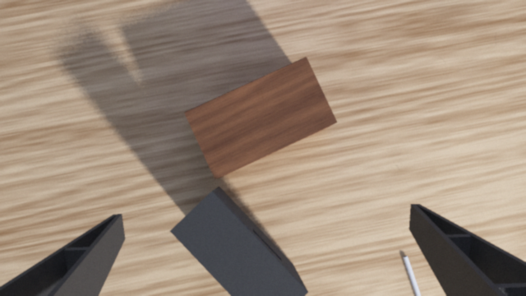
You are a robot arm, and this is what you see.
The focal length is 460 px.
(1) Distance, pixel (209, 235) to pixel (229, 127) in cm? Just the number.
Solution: 8
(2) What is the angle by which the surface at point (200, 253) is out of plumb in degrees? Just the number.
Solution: 90
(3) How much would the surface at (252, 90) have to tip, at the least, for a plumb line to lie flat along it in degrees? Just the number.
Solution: 90
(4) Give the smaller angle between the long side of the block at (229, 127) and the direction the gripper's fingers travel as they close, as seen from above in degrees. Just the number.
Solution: 23
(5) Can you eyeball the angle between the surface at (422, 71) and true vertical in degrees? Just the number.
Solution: 90
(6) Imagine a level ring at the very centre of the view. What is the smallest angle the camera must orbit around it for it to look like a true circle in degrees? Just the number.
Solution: 4
